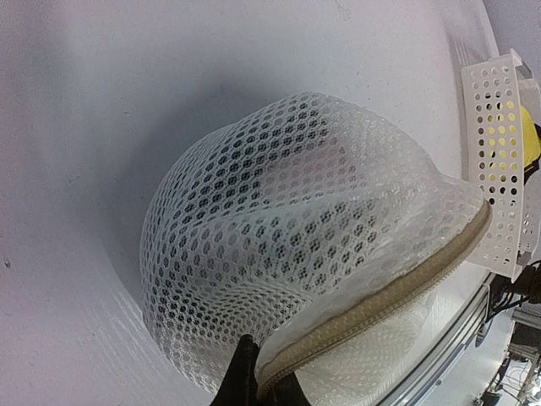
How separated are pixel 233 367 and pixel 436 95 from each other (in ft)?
1.077

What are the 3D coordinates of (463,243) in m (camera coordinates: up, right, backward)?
(-0.013, 0.060, -0.071)

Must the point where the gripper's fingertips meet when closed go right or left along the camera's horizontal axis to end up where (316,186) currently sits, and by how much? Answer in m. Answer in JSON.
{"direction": "right", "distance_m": 0.020}

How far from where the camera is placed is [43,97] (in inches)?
4.64

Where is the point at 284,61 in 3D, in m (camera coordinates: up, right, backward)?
(0.093, 0.014, -0.182)

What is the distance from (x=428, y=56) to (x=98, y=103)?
0.325 metres

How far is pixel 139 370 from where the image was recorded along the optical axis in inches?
6.00

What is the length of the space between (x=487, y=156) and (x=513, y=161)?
0.038 meters

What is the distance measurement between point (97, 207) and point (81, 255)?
0.029 meters

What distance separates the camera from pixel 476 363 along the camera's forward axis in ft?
1.485

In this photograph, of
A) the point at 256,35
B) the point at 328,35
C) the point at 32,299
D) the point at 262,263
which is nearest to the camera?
the point at 262,263

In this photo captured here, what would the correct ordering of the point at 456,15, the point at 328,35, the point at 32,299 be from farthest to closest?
the point at 456,15 → the point at 328,35 → the point at 32,299

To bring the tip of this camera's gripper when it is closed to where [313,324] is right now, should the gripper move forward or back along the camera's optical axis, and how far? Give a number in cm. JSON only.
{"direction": "back", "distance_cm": 2.7}

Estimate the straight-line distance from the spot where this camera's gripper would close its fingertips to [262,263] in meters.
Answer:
0.031

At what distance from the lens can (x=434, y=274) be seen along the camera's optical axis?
6.8cm

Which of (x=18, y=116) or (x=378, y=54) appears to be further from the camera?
(x=378, y=54)

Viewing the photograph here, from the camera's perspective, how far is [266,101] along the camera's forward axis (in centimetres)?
17.8

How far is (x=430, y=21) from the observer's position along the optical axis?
0.267 metres

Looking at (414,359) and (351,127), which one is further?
(414,359)

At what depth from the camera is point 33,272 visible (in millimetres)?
122

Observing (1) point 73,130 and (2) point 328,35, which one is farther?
(2) point 328,35

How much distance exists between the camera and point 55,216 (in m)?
0.127

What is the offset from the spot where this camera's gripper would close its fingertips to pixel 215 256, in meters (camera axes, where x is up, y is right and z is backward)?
(0.032, -0.017, -0.010)

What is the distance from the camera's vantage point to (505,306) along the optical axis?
40.8 cm

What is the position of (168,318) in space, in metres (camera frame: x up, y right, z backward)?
(-0.051, -0.040, -0.111)

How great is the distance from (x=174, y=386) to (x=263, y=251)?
14.3cm

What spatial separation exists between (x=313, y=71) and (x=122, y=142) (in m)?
0.137
